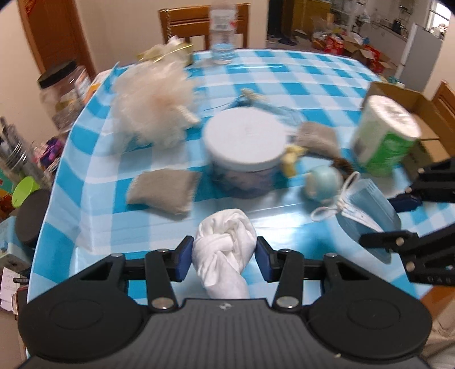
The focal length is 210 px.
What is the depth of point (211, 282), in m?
0.12
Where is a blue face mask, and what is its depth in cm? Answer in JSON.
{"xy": [362, 210], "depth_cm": 16.3}
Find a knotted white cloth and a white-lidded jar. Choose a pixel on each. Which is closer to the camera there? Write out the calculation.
Knotted white cloth: pixel (225, 242), depth ≈ 13.6 cm
White-lidded jar: pixel (245, 141), depth ≈ 22.7 cm
Compare the depths: 13.6 < 22.7
Answer: knotted white cloth
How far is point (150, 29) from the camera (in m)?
1.48
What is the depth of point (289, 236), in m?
0.24
